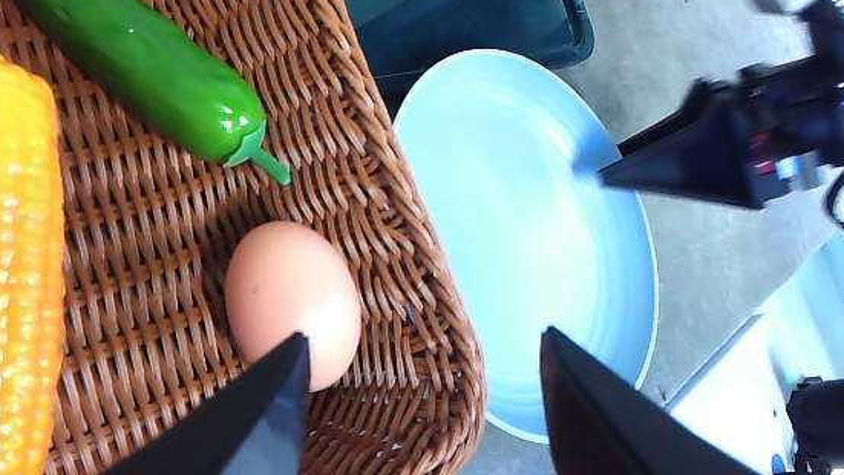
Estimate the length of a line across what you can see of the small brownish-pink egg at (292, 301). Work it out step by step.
Real size ≈ 5.1 cm
Opposite edges: (225, 273), (361, 330)
Apparent size = √((361 - 225)² + (330 - 273)²) = 147 px
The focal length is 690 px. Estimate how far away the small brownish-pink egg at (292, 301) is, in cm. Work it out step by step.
Distance from the camera = focal length · real size / apparent size = 690 · 5.1 / 147 = 23.9 cm
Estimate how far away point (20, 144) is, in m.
0.181
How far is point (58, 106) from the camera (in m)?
0.238
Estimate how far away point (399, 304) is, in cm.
26.2
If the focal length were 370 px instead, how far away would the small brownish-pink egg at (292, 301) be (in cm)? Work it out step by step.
Distance from the camera = focal length · real size / apparent size = 370 · 5.1 / 147 = 12.8 cm
